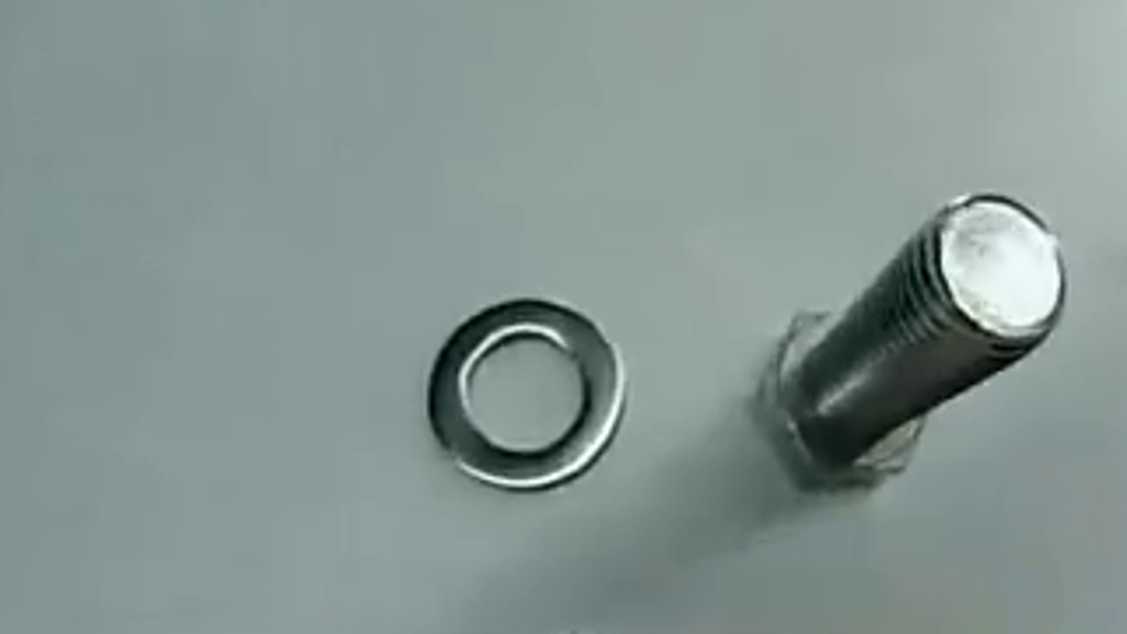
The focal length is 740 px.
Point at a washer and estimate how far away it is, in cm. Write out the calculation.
Pixel: (523, 320)
Edges: (428, 395), (624, 395)
Size in pixels = 624 - 428 = 196 px
Actual size ≈ 3.7 cm
Depth = focal length * actual size / size in pixels = 740 * 3.7 / 196 = 14.0 cm
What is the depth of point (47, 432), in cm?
13.8
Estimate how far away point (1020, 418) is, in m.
0.135
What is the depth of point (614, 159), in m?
0.149
